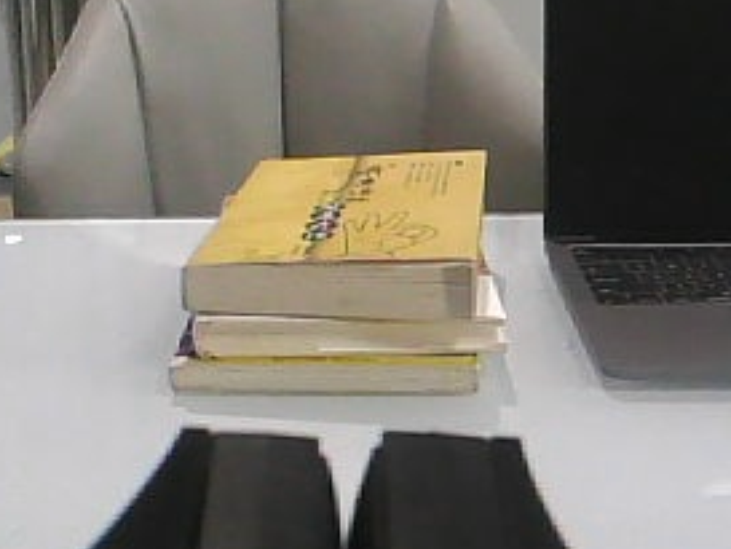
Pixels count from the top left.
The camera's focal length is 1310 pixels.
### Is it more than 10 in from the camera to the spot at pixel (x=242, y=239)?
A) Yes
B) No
A

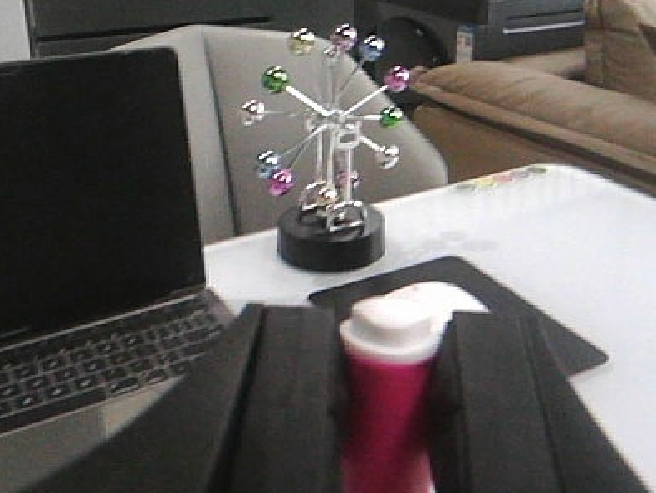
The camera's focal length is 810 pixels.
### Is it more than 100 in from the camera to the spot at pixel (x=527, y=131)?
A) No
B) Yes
A

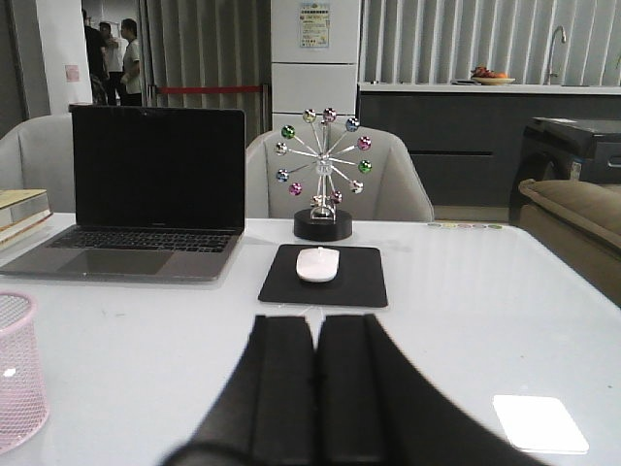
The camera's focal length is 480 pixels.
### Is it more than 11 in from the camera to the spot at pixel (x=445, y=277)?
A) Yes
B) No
A

